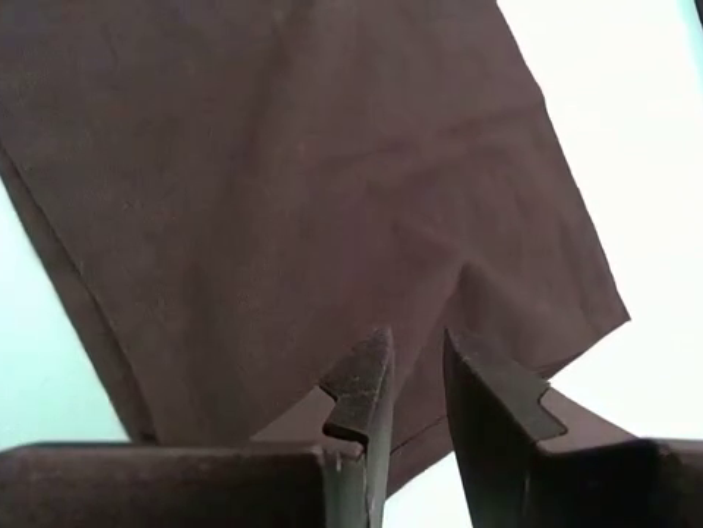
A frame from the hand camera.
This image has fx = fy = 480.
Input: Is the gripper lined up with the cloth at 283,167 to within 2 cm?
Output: No
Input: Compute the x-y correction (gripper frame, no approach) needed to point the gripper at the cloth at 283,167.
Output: Left by 4.4 cm and up by 2.8 cm
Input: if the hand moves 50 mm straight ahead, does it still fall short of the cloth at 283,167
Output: Yes
